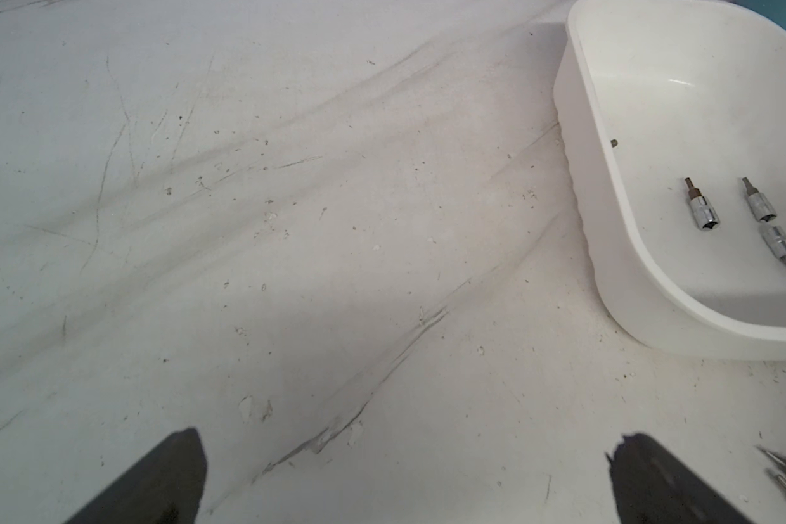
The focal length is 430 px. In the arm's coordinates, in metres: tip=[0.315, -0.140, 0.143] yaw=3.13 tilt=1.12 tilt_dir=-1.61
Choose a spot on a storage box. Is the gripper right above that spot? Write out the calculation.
Storage box: at (599, 210)
Spot straight below the gripper: (396, 510)
Error right in the image ≈ 0.110 m
Error up in the image ≈ 0.130 m
Image right, in the arm's axes = (cos(yaw), sin(yaw)) = (cos(3.13), sin(3.13)) = (-1.000, 0.012)
Image up, in the arm's axes = (-sin(yaw), cos(yaw)) = (-0.012, -1.000)
Move = error right × image right + error up × image up = 0.110 × (-1.000, 0.012) + 0.130 × (-0.012, -1.000) = (-0.112, -0.129) m
Goal = tip + move = (0.315, -0.140) + (-0.112, -0.129) = (0.203, -0.269) m
Length of the move = √((-0.112)² + (-0.129)²) = 0.171 m
Lined up (within 0.02 m)? 0.171 ≥ 0.02, so no
